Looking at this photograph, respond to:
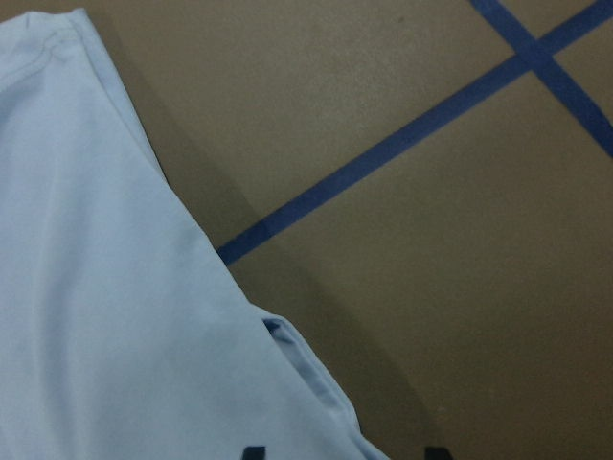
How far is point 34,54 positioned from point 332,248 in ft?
0.692

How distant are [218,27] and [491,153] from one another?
0.154m

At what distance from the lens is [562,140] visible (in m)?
0.181

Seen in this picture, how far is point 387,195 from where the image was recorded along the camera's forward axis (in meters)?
0.193

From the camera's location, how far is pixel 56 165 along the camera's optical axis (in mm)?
232

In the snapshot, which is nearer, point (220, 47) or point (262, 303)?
point (262, 303)

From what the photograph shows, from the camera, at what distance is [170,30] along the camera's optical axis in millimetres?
243

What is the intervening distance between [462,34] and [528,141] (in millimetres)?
58

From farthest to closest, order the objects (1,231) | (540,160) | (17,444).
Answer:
(1,231), (17,444), (540,160)

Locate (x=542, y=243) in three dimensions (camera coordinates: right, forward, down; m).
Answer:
(0.092, 0.174, 0.006)

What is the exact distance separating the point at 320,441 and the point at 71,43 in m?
0.244

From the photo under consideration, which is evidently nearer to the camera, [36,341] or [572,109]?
[572,109]

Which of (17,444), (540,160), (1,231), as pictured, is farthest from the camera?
(1,231)

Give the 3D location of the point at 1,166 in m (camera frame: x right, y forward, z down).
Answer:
(-0.170, 0.246, -0.035)

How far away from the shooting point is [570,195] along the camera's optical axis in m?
0.175

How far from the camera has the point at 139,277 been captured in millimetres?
206

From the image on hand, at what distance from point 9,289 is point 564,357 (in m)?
0.260

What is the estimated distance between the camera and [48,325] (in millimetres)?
219

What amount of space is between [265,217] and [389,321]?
0.237 ft

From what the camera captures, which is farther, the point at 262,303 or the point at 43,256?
the point at 43,256

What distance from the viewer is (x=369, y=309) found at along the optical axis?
18.5cm

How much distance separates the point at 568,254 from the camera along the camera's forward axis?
17.1cm

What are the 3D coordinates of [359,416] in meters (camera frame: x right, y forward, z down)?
(0.021, 0.177, 0.075)
